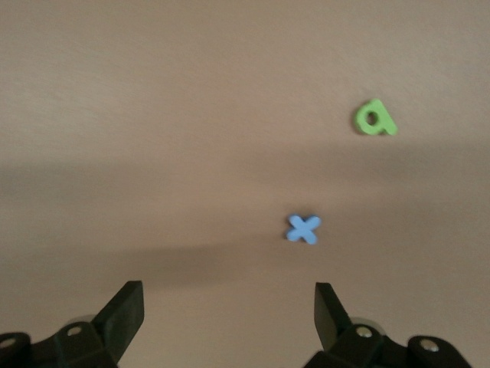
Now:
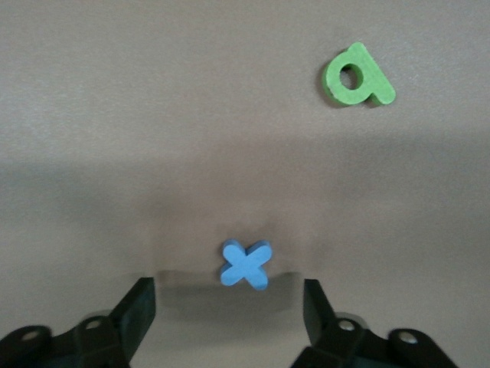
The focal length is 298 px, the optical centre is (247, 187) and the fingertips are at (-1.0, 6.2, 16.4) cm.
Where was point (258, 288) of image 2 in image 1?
[311, 243]
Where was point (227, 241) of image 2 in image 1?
[292, 214]
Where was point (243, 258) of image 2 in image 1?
[302, 224]
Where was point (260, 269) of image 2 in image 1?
[312, 231]
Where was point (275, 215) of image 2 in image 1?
[322, 198]
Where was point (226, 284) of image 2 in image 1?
[291, 240]
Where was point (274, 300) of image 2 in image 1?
[321, 252]
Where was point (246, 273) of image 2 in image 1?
[303, 233]
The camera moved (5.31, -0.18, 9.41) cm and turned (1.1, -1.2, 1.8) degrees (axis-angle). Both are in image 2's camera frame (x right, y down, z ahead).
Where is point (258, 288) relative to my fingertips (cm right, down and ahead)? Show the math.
In image 1: (311, 243)
Lens distortion: small
Corrected for the turn = (311, 243) rotated by (-1.1, 1.2, -1.8) degrees = (320, 247)
Parallax in x = 320 - 258 = 62 px
Pixels from centre = 320 - 247 = 73 px
Depth = (focal length × move right - pixels from centre × move ahead) / parallax = (298 × 5.31 - 73 × 9.41) / 62 = (1582.38 - 686.93) / 62 = 895.45 / 62 = 14.4 cm
Right of the camera = (x - centre x) × depth / focal length = (258 - 247) × 14.4 / 298 = 0.5 cm
Down from the camera = (y - centre y) × depth / focal length = (288 - 187) × 14.4 / 298 = 4.9 cm
From the fingertips = (right, down, depth) - fingertips = (0.5, 4.9, 14.4) - (-1.0, 6.2, 16.4) = (1.5, -1.3, -2.0) cm
Between the fingers? maybe
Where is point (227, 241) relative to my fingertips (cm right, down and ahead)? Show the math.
In image 1: (292, 214)
Lens distortion: small
Corrected for the turn = (292, 214) rotated by (-1.1, 1.2, -1.8) degrees = (299, 218)
Parallax in x = 299 - 227 = 72 px
Pixels from centre = 299 - 247 = 52 px
Depth = (focal length × move right - pixels from centre × move ahead) / parallax = (298 × 5.31 - 52 × 9.41) / 72 = (1582.38 - 489.32) / 72 = 1093.06 / 72 = 15.2 cm
Right of the camera = (x - centre x) × depth / focal length = (227 - 247) × 15.2 / 298 = -1.0 cm
Down from the camera = (y - centre y) × depth / focal length = (241 - 187) × 15.2 / 298 = 2.8 cm
From the fingertips = (right, down, depth) - fingertips = (-1.0, 2.8, 15.2) - (-1.0, 6.2, 16.4) = (0.0, -3.4, -1.2) cm
Between the fingers? no
